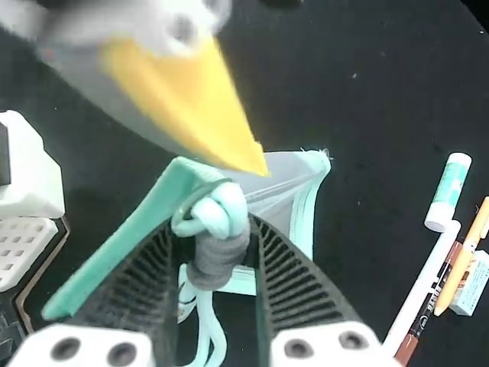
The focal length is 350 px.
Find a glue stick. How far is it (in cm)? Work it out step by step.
Position in the image: (442, 208)
Opposite edges: (437, 188), (459, 196)
Size in the image = √((459 − 437)² + (196 − 188)²) = 23 px
Physical size ≈ 2.1 cm
Distance = focal length × physical size ÷ size in the image = 350 × 2.1 ÷ 23 = 32.0 cm
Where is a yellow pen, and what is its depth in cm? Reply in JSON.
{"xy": [479, 228], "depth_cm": 32.0}
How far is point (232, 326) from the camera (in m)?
0.263
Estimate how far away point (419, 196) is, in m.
0.319
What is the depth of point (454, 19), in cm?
38.2
